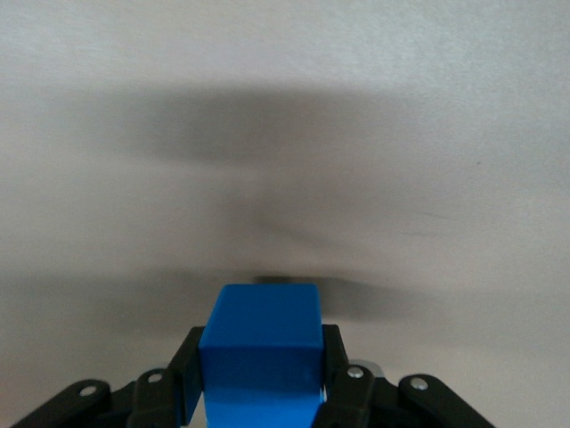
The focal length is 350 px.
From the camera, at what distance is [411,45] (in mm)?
143

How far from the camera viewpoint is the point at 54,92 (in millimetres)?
168

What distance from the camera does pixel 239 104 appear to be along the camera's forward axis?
160mm

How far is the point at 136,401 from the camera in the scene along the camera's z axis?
0.326 ft

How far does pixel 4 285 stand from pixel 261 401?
7.32 inches

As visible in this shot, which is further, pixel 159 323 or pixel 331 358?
pixel 159 323

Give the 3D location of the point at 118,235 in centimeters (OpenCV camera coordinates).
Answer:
(-9.4, 1.1, 19.2)

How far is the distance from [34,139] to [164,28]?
0.092 m

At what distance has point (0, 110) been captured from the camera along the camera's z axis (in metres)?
0.175

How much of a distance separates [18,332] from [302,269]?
0.645ft

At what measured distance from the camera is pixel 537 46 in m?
0.138

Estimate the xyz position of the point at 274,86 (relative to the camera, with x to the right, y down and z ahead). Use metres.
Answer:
(-0.006, -0.058, 0.155)

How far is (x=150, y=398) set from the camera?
100 mm

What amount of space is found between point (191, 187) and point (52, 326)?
14.2 centimetres

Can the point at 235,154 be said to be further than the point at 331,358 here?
Yes

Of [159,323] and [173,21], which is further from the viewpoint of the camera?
[159,323]

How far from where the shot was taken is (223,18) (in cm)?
14.9

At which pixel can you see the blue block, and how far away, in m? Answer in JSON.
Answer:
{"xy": [260, 343], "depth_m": 0.133}
